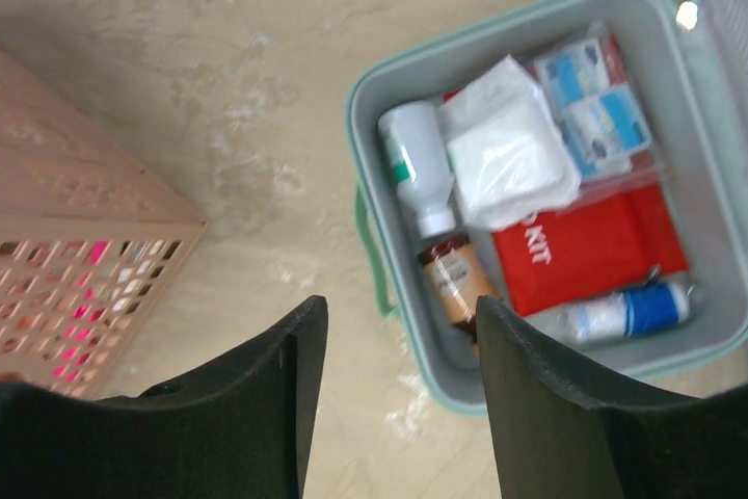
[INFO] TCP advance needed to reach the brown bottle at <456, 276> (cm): 12
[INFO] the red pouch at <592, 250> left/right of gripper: right
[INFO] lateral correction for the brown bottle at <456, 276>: right
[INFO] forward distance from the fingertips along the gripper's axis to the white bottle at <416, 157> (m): 0.19
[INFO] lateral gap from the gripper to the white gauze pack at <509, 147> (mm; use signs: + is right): 76
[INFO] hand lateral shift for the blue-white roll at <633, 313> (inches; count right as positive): 7
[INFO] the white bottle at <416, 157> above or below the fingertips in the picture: above
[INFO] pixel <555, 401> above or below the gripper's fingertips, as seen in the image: below
